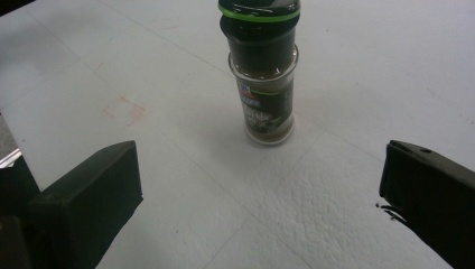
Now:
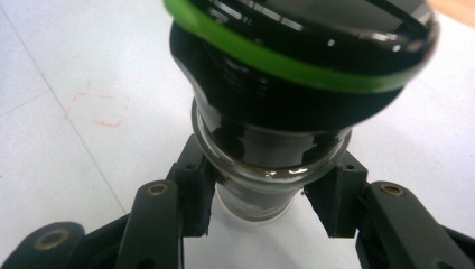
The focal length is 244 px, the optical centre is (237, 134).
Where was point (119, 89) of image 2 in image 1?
[172, 15]
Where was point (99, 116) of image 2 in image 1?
[165, 26]
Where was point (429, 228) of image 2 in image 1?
on the gripper
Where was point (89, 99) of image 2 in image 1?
[158, 22]
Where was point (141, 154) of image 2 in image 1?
[190, 34]
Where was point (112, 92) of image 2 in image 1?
[169, 17]
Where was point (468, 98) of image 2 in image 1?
out of view
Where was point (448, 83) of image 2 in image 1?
out of view
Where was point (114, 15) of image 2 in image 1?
out of view
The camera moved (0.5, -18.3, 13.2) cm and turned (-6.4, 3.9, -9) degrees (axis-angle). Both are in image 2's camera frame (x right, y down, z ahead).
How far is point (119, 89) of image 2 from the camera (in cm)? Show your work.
Same point in image 1: (172, 15)
Lens distortion: small
Without the rotation = (172, 15) rotated by (6.4, -3.9, 9) degrees = (172, -35)
Disparity in y = -35 − 89 = -124 px
Pixels from centre = -35 − 134 = -169 px
Depth = (focal length × move down − pixels from centre × move ahead) / disparity = (244 × (-18.3) − (-169) × 13.2) / (-124) = (-4465.2 − (-2230.8)) / (-124) = -2234.4 / (-124) = 18.0 cm
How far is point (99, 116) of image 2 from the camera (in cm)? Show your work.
Same point in image 1: (165, 26)
Lens distortion: small
Without the rotation = (165, 26) rotated by (6.4, -3.9, 9) degrees = (163, -24)
Disparity in y = -24 − 116 = -140 px
Pixels from centre = -24 − 134 = -158 px
Depth = (focal length × move down − pixels from centre × move ahead) / disparity = (244 × (-18.3) − (-158) × 13.2) / (-140) = (-4465.2 − (-2085.6)) / (-140) = -2379.6 / (-140) = 17.0 cm
